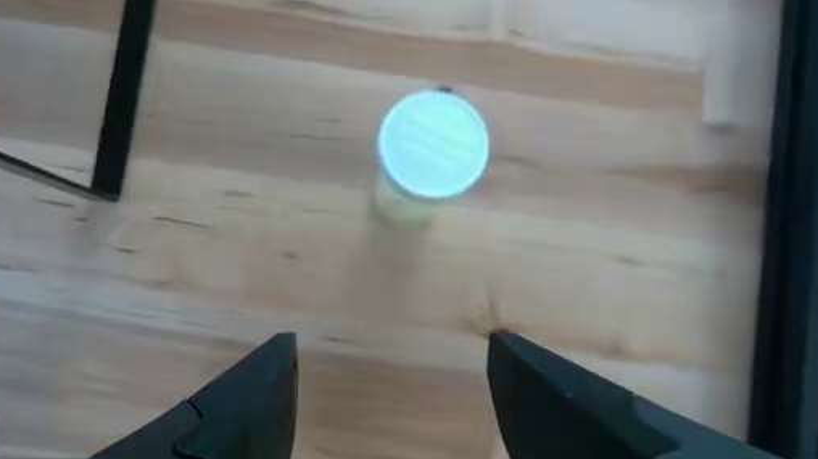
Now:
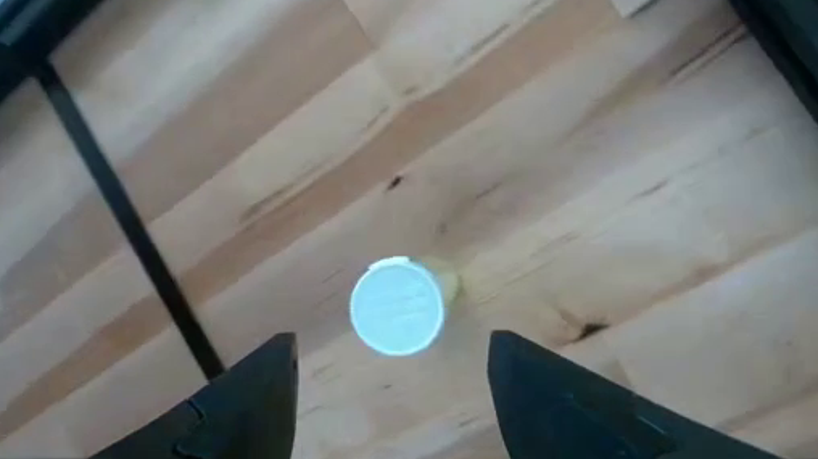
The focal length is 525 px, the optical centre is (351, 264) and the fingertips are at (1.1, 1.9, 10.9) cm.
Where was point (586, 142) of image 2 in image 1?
[612, 187]
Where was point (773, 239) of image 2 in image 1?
[678, 361]
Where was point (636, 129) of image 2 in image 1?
[651, 208]
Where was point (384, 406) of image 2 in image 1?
[272, 272]
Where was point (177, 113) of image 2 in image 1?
out of view
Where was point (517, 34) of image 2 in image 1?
[623, 65]
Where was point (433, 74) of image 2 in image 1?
[543, 38]
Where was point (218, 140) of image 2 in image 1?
out of view
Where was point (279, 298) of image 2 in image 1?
[254, 101]
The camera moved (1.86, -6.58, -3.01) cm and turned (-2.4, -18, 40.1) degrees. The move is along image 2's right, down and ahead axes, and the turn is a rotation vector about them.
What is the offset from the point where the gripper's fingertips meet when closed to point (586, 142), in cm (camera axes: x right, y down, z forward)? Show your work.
Same point in image 1: (612, 187)
Lens distortion: small
Corrected for the turn = (612, 187) rotated by (2.4, 18, -40.1) degrees = (696, -101)
Parallax in y = -101 - 142 = -243 px
Pixels from centre = -101 - 264 = -365 px
Depth = (focal length * move down - pixels from centre * move ahead) / parallax = (525 * (-6.58) - (-365) * (-3.01)) / (-243) = (-3454.5 - 1098.65) / (-243) = -4553.15 / (-243) = 18.7 cm
Right of the camera = (x - centre x) * depth / focal length = (586 - 351) * 18.7 / 525 = 8.4 cm
Down from the camera = (y - centre y) * depth / focal length = (142 - 264) * 18.7 / 525 = -4.3 cm
Offset = (right, down, depth) - fingertips = (8.4, -4.3, 18.7) - (1.1, 1.9, 10.9) = (7.3, -6.2, 7.8) cm
Between the fingers? no
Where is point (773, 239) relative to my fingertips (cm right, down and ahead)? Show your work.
Same point in image 1: (678, 361)
Lens distortion: small
Corrected for the turn = (678, 361) rotated by (2.4, 18, -40.1) degrees = (933, -8)
Parallax in y = -8 - 239 = -247 px
Pixels from centre = -8 - 264 = -272 px
Depth = (focal length * move down - pixels from centre * move ahead) / parallax = (525 * (-6.58) - (-272) * (-3.01)) / (-247) = (-3454.5 - 818.72) / (-247) = -4273.22 / (-247) = 17.3 cm
Right of the camera ≈ 14.1 cm
Down from the camera ≈ -0.8 cm
Offset = (right, down, depth) - fingertips = (14.1, -0.8, 17.3) - (1.1, 1.9, 10.9) = (13.0, -2.7, 6.4) cm
Between the fingers? no
